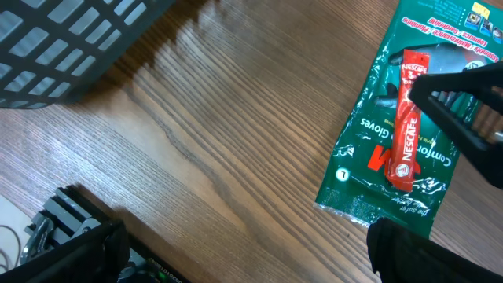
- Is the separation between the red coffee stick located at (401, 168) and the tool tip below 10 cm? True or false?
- False.
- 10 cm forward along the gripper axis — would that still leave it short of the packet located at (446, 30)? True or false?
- True.
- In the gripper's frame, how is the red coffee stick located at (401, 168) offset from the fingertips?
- 16.5 cm right, 7.7 cm down and 16.8 cm forward.
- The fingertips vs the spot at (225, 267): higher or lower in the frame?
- Higher.
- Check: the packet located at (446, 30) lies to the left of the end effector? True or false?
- False.
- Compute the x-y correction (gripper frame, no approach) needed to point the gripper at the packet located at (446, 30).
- 22.5 cm right and 6.0 cm up.
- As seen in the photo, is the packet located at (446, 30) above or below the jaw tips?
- Above.
